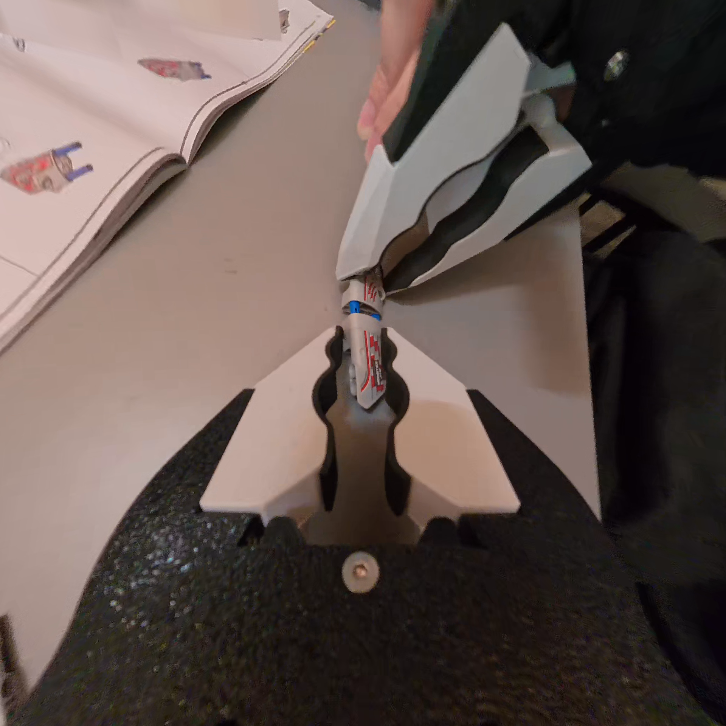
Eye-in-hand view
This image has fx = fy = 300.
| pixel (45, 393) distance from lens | 12.3 cm |
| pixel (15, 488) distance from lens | 11.2 cm |
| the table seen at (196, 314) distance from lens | 14.7 cm |
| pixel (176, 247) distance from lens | 15.5 cm |
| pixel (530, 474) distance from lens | 7.1 cm |
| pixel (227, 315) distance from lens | 15.1 cm |
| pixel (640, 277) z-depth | 23.6 cm |
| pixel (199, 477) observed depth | 6.9 cm |
